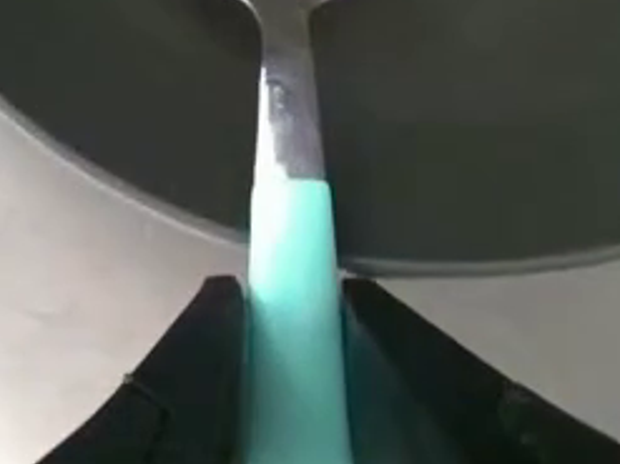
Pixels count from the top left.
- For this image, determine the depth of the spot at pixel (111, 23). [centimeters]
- Roughly 12.3 cm.
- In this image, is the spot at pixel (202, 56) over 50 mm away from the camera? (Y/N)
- Y
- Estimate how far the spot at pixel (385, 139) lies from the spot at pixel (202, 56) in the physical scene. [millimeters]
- Roughly 31 mm in a straight line.
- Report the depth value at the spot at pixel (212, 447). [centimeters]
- Looks like 6.3 cm.
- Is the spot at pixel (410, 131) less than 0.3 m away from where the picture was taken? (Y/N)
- Y
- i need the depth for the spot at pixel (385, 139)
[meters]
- It's roughly 0.118 m from the lens.
